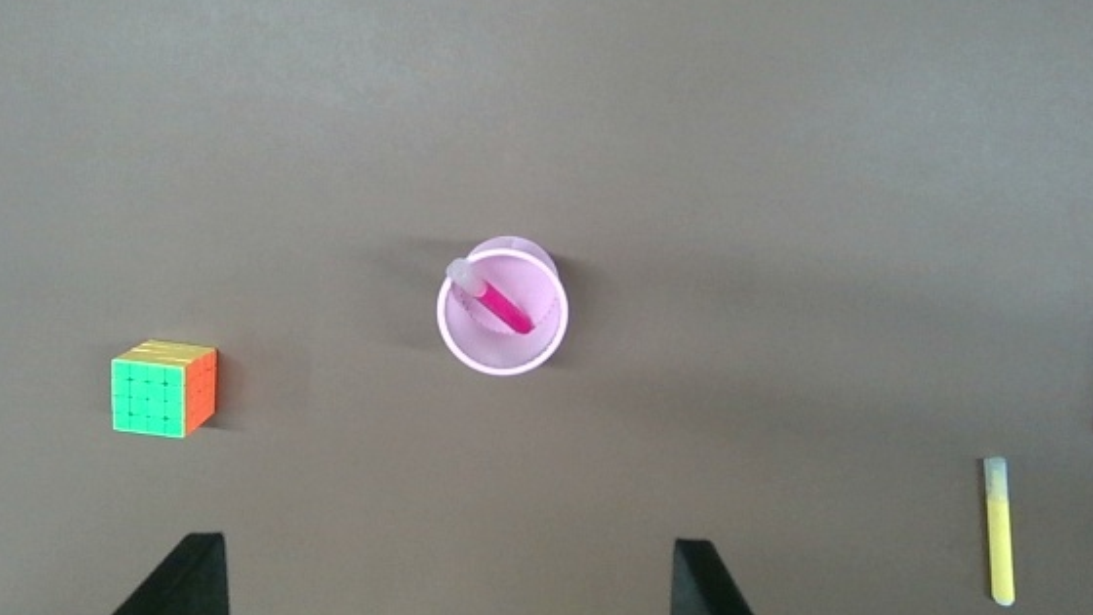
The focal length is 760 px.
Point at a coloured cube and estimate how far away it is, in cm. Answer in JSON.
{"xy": [164, 379], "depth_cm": 58.7}
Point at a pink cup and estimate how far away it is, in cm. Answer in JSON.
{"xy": [473, 348], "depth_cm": 55.4}
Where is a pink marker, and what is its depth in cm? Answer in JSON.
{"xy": [463, 276], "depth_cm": 50.8}
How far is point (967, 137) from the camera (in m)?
0.569
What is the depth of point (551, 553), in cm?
65.9
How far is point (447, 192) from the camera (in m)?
0.603
